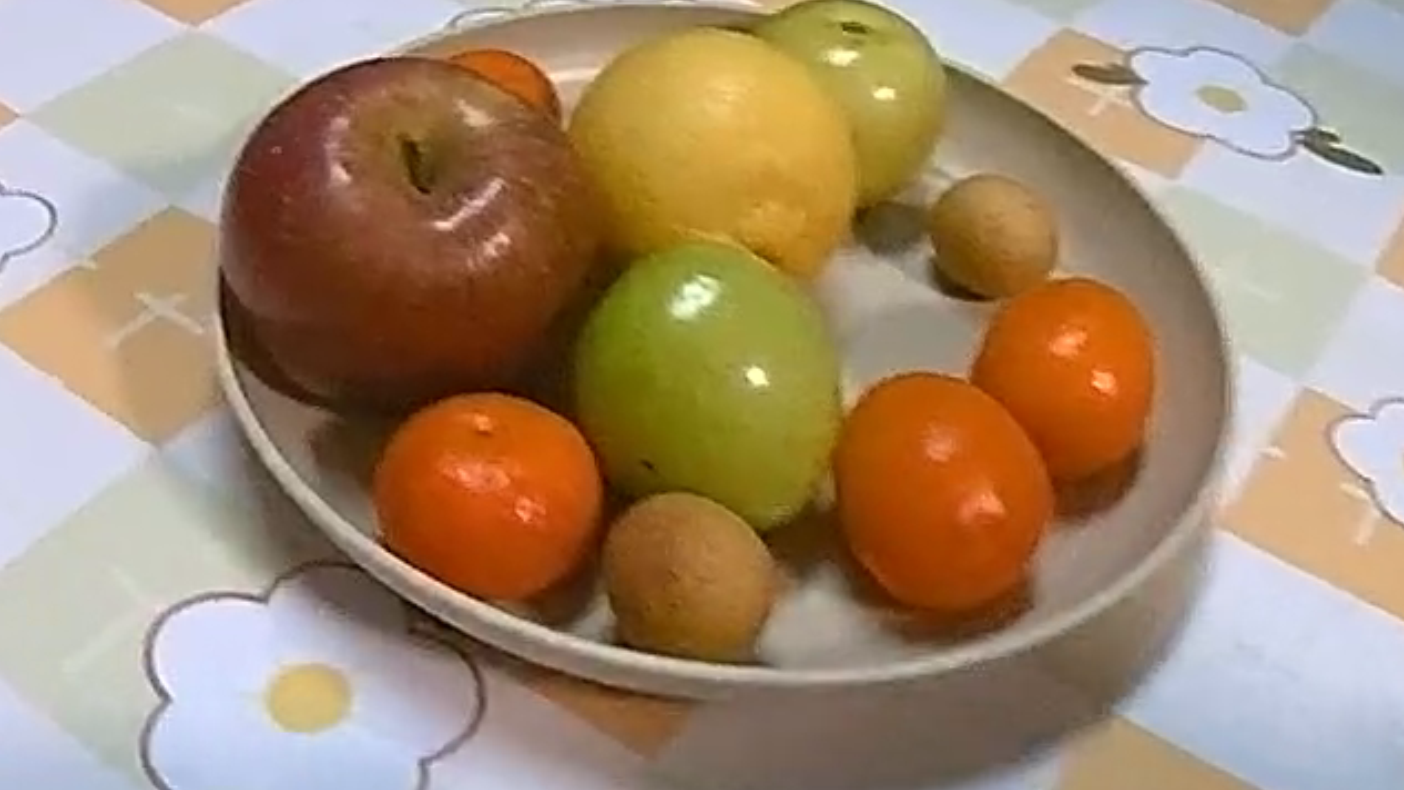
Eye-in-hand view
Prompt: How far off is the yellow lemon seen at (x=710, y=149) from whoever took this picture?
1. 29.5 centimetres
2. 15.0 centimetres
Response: 1

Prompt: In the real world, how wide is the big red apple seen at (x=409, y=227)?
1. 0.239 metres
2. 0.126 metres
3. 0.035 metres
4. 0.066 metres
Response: 4

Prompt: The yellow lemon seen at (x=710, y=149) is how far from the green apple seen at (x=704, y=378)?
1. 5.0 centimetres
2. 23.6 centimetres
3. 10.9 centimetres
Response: 1

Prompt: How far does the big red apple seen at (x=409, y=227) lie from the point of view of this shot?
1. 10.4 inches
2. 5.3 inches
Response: 1

